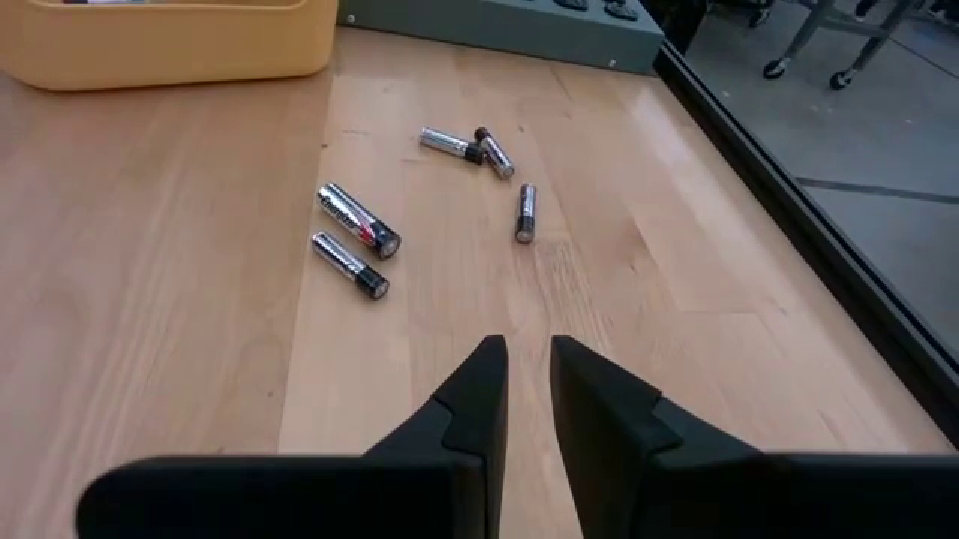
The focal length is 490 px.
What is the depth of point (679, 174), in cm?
35.2
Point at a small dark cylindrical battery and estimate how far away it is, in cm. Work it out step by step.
Location: (435, 139)
Endpoints: (419, 134), (483, 156)
Size in pixels = √((483 − 419)² + (156 − 134)²) = 68 px
Physical size ≈ 4.3 cm
Distance from the camera = focal length × physical size / size in pixels = 490 × 4.3 / 68 = 31.0 cm
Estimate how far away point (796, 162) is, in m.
2.332
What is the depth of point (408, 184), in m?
0.279
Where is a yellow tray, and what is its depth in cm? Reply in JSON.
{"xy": [75, 47], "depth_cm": 25.2}
